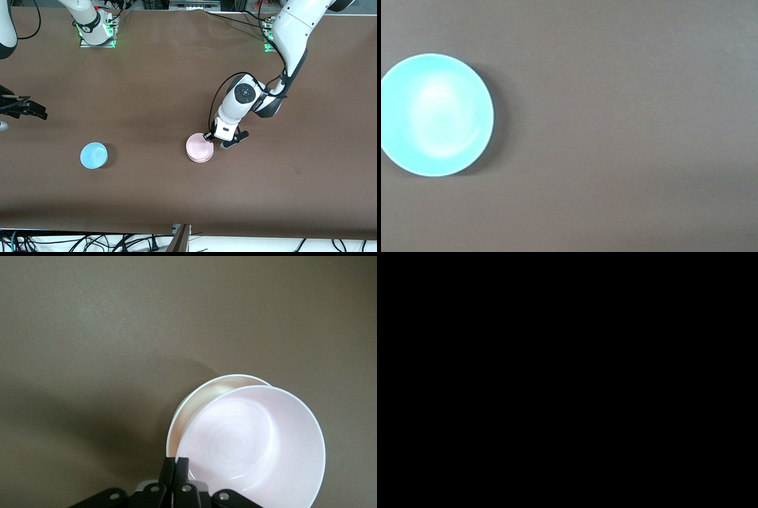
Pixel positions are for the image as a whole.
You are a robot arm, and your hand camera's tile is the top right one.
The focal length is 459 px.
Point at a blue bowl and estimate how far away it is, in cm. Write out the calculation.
Position in the image: (433, 114)
Edge pixels: (433, 53), (433, 176)
Size in the image = 176 - 53 = 123 px
True size ≈ 12.4 cm
Distance = focal length × true size / size in the image = 459 × 12.4 / 123 = 46.3 cm
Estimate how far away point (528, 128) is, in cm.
48.7
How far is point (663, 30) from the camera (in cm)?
46.8
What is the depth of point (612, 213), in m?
0.494
